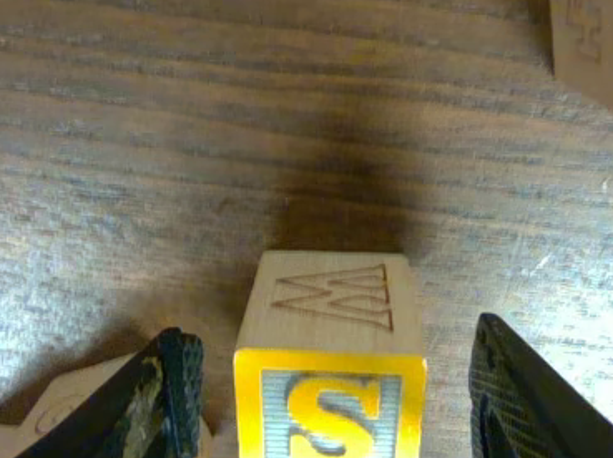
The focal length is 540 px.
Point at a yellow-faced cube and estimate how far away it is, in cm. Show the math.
Position in the image: (328, 355)
Opposite edges: (235, 357), (422, 357)
Apparent span = 422 − 235 = 187 px
Actual span ≈ 2.8 cm
Distance from the camera = focal length × actual span ÷ apparent span = 540 × 2.8 ÷ 187 = 8.1 cm
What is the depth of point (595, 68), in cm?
7.7
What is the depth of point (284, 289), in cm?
9.5
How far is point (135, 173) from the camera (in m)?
0.11
